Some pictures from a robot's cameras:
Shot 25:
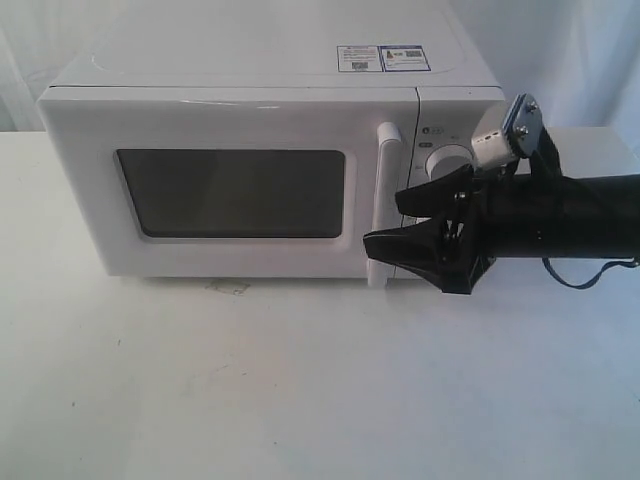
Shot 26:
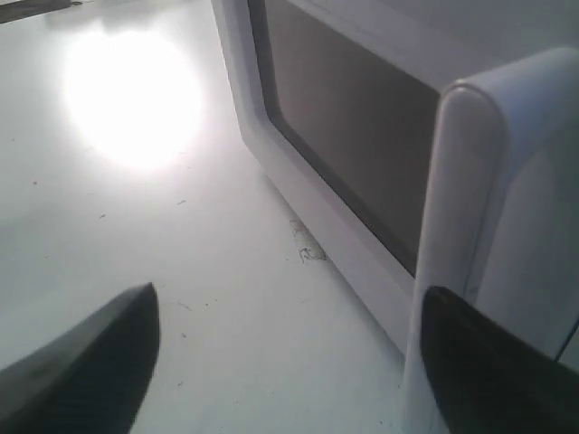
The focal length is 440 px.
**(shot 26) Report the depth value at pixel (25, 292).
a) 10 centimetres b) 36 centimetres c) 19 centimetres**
b

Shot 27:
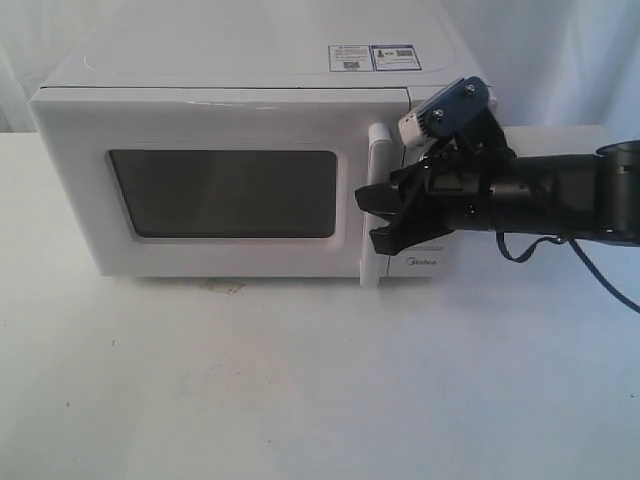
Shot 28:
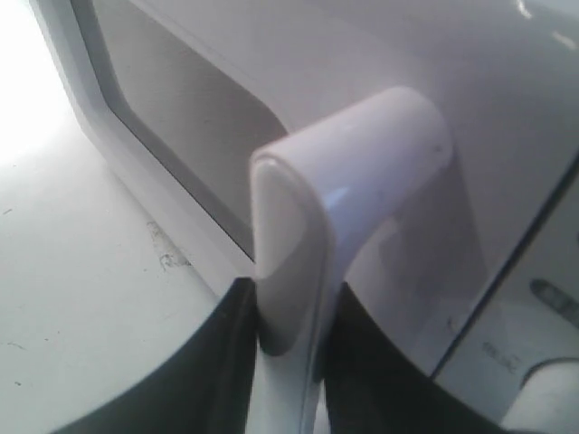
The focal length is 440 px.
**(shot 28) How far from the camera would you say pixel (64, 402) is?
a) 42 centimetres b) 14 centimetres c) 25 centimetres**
c

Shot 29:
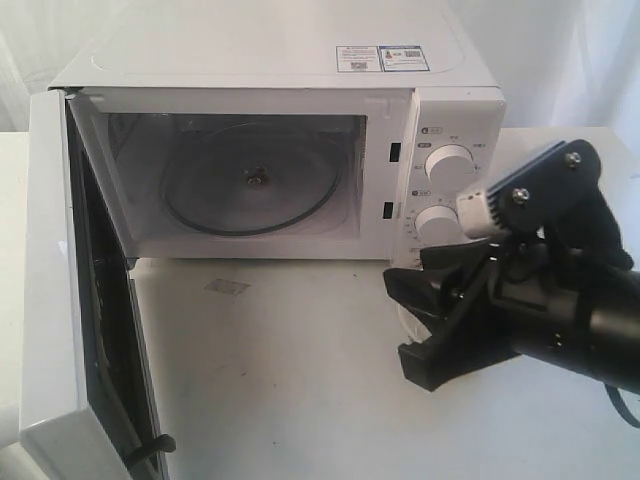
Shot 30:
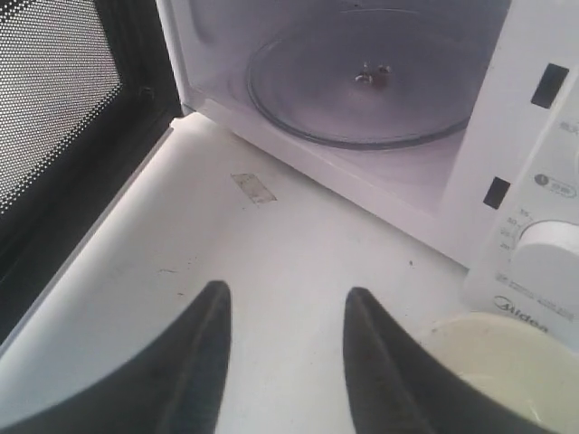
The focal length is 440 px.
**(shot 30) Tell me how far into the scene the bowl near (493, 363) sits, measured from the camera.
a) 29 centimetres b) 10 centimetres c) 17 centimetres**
a

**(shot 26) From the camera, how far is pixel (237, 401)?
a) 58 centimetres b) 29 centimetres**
b

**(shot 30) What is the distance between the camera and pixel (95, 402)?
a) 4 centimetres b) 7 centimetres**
b

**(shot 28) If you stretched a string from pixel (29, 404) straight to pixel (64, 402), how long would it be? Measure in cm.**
2 centimetres.

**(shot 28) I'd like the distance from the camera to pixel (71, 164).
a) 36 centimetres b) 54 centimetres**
a

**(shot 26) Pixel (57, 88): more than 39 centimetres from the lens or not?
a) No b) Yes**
b

